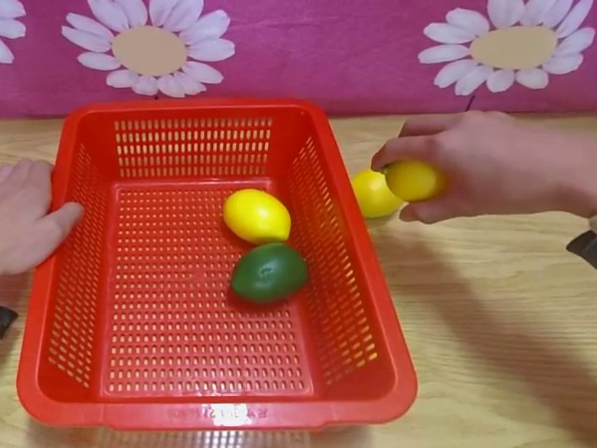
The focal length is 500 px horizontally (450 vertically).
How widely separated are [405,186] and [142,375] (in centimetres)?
28.3

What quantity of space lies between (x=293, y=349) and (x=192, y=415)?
0.161 metres

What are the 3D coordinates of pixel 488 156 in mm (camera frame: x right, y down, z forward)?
(122, -51, 383)

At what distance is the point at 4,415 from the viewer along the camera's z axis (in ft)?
1.236

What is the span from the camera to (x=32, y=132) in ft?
1.936

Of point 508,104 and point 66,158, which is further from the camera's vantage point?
point 508,104

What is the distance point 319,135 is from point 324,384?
249 mm

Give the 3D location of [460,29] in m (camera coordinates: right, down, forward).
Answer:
(0.167, -0.231, 0.594)

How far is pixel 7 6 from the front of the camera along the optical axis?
1.468 feet

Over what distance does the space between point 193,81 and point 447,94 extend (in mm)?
322

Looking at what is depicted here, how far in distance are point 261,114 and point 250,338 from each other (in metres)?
0.253

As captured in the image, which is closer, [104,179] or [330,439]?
[330,439]

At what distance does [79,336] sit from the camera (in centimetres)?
39.0

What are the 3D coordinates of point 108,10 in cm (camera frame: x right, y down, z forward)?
(-17.7, -22.8, 44.4)

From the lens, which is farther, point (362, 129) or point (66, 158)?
point (362, 129)

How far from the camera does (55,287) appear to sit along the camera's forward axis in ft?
1.165

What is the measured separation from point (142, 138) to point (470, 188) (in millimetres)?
336

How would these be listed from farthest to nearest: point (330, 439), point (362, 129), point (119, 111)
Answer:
point (362, 129) > point (119, 111) > point (330, 439)

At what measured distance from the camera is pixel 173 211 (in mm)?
538

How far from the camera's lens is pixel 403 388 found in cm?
36.0

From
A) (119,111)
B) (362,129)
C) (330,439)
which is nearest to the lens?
(330,439)

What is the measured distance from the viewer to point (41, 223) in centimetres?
35.1

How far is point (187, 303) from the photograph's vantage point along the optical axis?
0.477m
